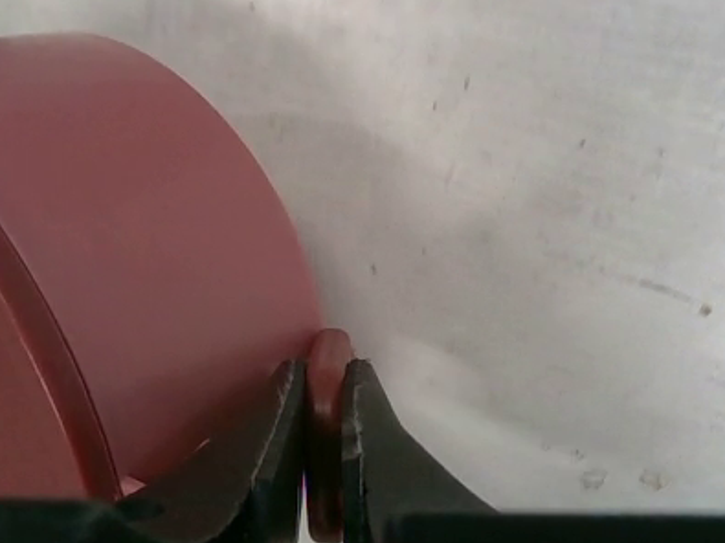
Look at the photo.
When the point at (270, 386) and the point at (263, 498) are compared by distance to the camera, the closer is the point at (263, 498).
The camera is separated from the point at (145, 219) by 123 mm.
In the depth comparison of the point at (702, 41) and the point at (186, 452), the closer one is the point at (186, 452).
The point at (145, 219) and the point at (270, 386) sit about 36 mm from each other.
Measured in 3D, the distance from the point at (263, 498) to the point at (599, 213) is 132 mm.
The distance from the camera to the point at (599, 213) is 187 mm.
The distance from the camera to the point at (463, 10) is 194 mm.
